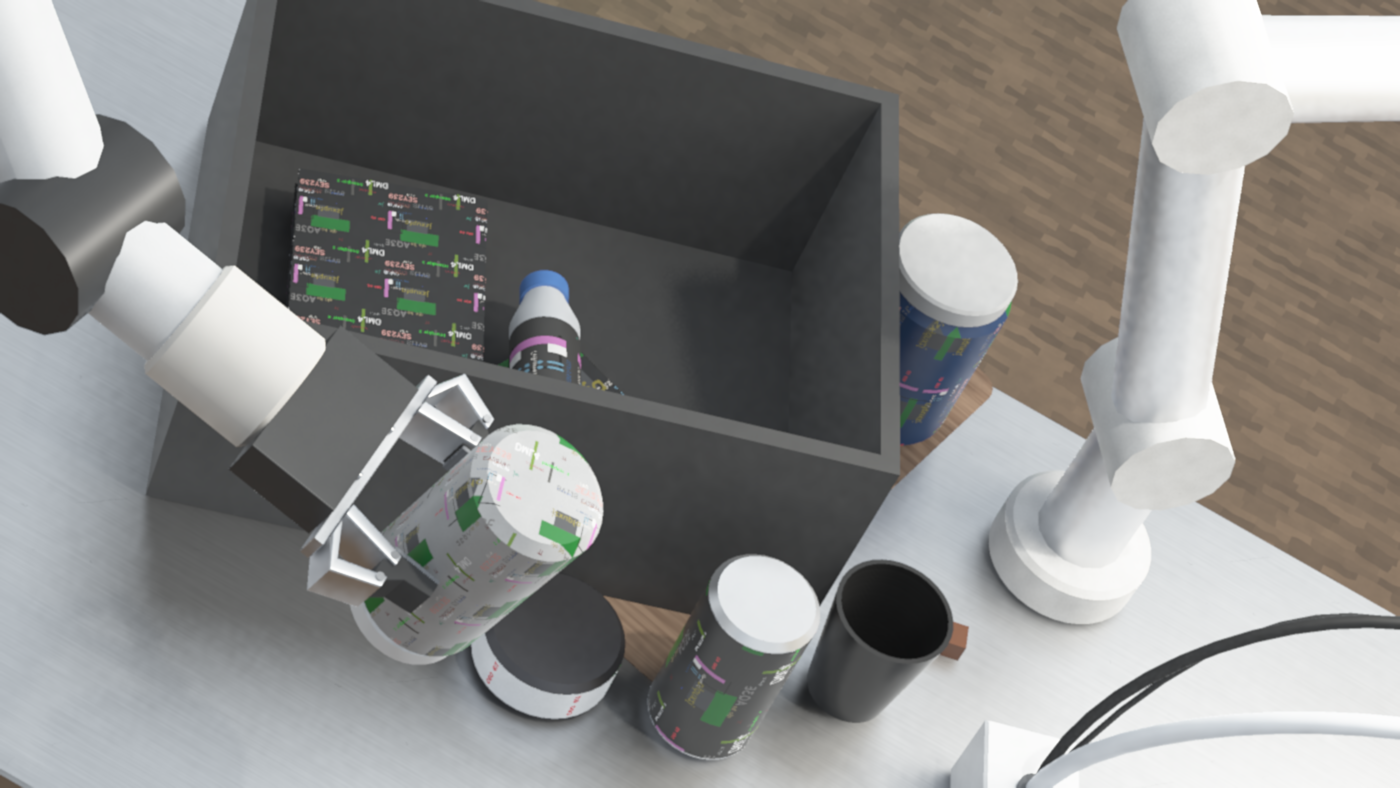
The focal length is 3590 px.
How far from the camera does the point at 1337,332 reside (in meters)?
3.671

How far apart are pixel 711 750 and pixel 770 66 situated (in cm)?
42.9

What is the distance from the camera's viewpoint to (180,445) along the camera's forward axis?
2.033 meters

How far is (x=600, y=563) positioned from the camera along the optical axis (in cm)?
210.6

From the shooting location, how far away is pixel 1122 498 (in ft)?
7.016

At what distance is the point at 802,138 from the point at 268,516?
42.0 cm

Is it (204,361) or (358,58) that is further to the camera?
(358,58)

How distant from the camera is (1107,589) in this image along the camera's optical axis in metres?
2.214

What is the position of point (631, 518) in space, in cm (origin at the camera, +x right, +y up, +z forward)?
(-4.0, -7.2, 207.1)

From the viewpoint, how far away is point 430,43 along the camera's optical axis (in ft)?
7.172

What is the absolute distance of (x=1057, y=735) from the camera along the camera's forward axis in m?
2.177

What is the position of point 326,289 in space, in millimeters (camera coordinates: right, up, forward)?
(-224, 63, 2151)

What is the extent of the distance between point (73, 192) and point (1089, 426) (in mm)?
1907

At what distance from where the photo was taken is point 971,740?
2108 millimetres

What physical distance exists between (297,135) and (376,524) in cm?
29.9

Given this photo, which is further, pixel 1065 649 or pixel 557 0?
pixel 557 0

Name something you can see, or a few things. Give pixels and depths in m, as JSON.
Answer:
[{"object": "cup", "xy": [877, 639], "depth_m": 2.148}, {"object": "can", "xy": [553, 650], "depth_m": 2.051}]

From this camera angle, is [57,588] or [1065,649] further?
[1065,649]
